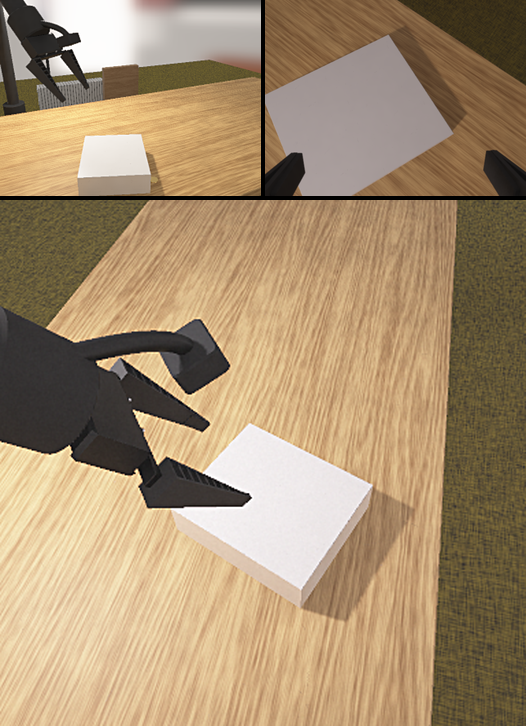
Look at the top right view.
How far would I have to move to get from the point at x=412, y=167 to the box @ x=355, y=120 in a straight line in meters? Number only.
=> 0.111
Camera distance of the box @ x=355, y=120 in meters? Number only.
=> 0.294
For this image, determine the depth of the point at x=276, y=110. [meters] Number only.
=> 0.298
Say whether the point at x=412, y=167 is located less than 0.4 m from the camera that shot this. Answer yes or no.
=> yes
Could you figure out which of the point at x=490, y=80 and the point at x=339, y=101 is farther away?
=> point at x=490, y=80
Pick the nearer of the point at x=333, y=17 and the point at x=301, y=131.
=> point at x=301, y=131
Compute the depth of the point at x=334, y=134 in camera coordinates. [meters] Number only.
=> 0.288
What's the 3D distance the point at x=490, y=80 to the point at x=276, y=110 in meters? Number only.
=> 0.330
